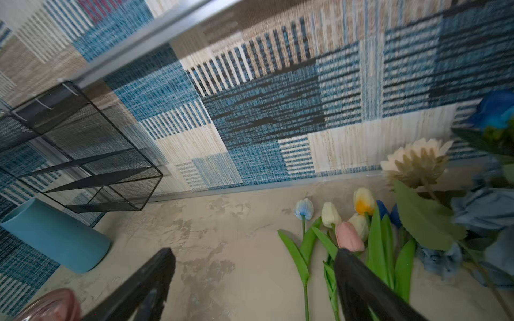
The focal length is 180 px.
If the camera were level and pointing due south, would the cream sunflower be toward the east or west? West.
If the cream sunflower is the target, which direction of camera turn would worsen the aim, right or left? Left.
